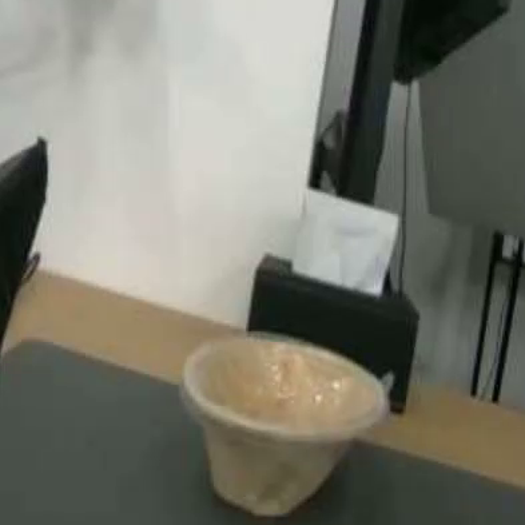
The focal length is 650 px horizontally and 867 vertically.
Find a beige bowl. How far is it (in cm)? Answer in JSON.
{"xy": [323, 404], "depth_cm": 57.4}
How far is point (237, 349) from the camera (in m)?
0.57
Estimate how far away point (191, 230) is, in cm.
95.5
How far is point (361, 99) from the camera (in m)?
1.07
